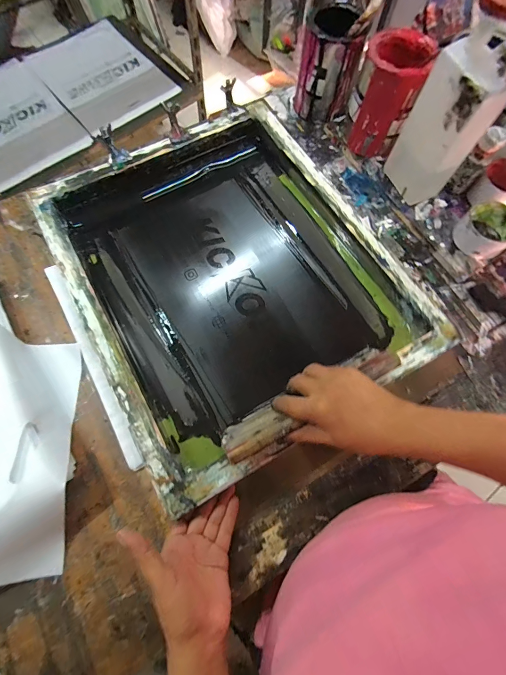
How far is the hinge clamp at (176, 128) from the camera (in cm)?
55.9
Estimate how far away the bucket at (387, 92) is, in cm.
54.2
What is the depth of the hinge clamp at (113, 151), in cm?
54.0
